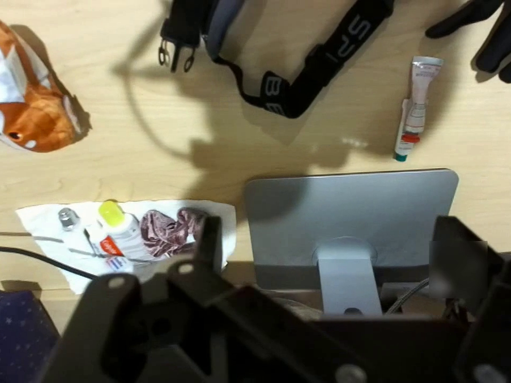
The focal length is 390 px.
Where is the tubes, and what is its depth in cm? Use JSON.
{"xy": [417, 113], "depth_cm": 37.2}
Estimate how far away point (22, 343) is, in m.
0.566
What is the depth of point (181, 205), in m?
0.485
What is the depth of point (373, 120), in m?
0.403
